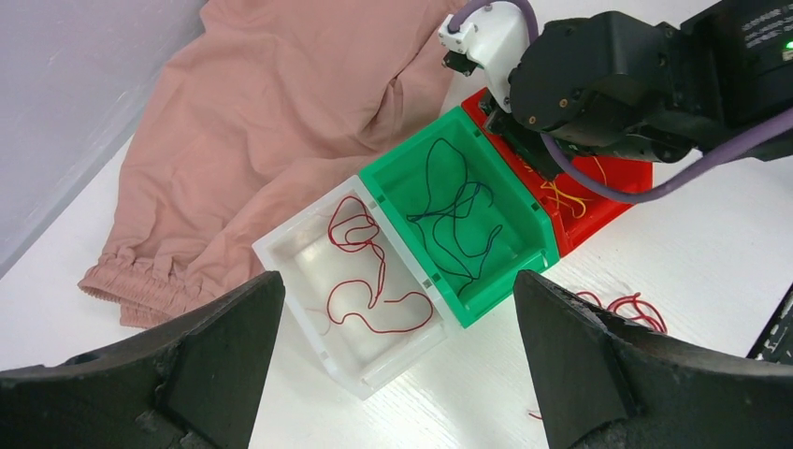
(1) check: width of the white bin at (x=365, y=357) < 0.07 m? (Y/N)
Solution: N
